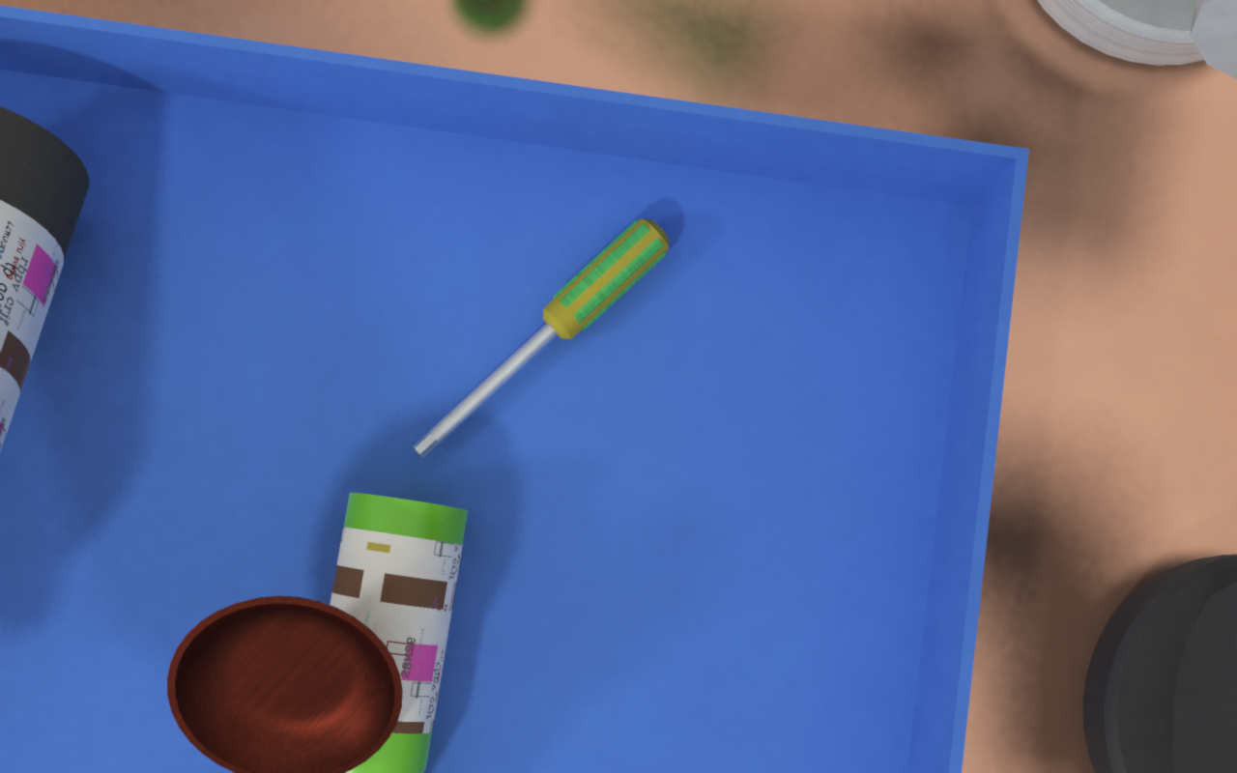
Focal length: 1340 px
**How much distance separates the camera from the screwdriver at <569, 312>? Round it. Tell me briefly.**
Roughly 24 in from the viewpoint.

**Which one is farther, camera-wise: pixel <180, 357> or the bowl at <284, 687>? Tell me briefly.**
pixel <180, 357>

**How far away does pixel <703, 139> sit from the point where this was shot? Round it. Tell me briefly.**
About 23 in from the camera.

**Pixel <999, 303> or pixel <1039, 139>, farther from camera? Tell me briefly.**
pixel <1039, 139>

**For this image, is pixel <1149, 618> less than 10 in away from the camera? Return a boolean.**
false

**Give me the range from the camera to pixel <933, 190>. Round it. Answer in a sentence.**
That's 24 in.

